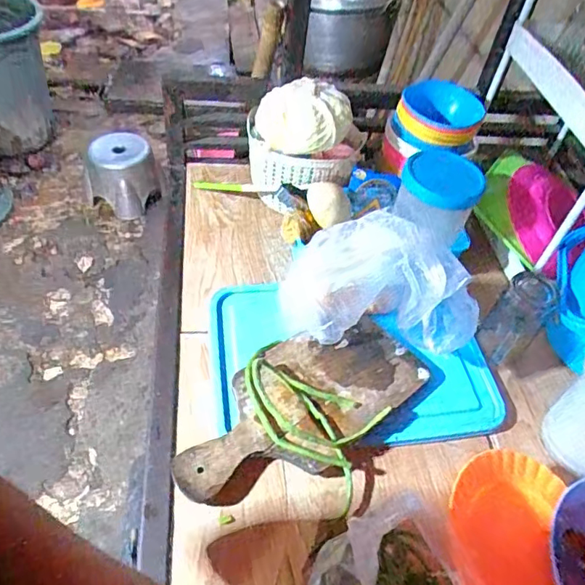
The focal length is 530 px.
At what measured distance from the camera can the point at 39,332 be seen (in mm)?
1650

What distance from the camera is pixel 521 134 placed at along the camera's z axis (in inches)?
40.34

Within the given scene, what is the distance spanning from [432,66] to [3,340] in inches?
61.08

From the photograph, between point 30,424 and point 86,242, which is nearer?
point 30,424

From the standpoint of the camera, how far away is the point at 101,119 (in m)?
2.299

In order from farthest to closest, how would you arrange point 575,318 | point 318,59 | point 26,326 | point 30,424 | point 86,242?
point 318,59, point 86,242, point 26,326, point 30,424, point 575,318

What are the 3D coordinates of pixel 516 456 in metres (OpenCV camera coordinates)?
(0.262, 0.191, 0.616)

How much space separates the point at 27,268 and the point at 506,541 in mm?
1723

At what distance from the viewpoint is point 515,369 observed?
2.501 feet

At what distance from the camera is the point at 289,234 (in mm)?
779

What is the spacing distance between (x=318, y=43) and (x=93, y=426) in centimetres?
165.5

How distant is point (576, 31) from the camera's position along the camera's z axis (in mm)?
743

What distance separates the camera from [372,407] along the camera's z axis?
660mm

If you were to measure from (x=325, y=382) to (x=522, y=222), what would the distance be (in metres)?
0.432

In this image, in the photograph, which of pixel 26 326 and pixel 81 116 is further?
pixel 81 116

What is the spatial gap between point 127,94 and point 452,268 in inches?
83.56

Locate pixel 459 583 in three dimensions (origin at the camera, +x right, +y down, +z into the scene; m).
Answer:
(0.150, 0.261, 0.473)

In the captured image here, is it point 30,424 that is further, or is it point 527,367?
point 30,424

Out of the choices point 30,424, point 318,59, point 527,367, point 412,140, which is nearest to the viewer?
point 527,367

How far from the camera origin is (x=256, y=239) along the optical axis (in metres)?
0.833

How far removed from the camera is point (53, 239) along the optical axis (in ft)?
6.130

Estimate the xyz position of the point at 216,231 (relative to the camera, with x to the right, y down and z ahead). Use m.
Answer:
(-0.123, -0.098, 0.855)

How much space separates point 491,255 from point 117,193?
57.91 inches
